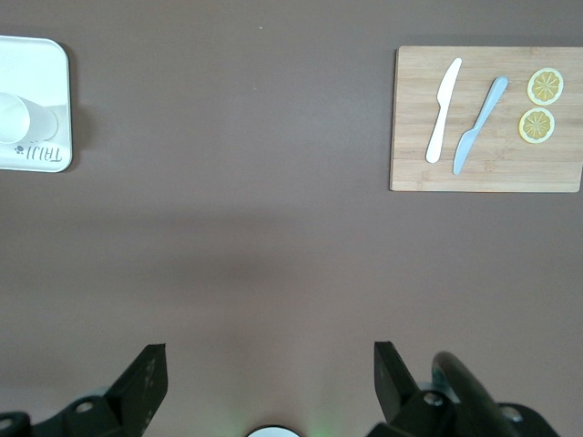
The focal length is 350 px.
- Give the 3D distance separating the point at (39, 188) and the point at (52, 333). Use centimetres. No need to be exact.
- 28 centimetres.
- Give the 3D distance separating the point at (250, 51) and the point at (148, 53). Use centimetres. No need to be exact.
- 17 centimetres.
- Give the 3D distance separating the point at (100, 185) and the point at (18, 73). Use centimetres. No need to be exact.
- 22 centimetres.
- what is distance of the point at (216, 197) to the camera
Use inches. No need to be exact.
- 25 inches.
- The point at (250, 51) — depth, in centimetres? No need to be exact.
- 59 centimetres.
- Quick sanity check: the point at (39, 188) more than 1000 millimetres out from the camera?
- No.
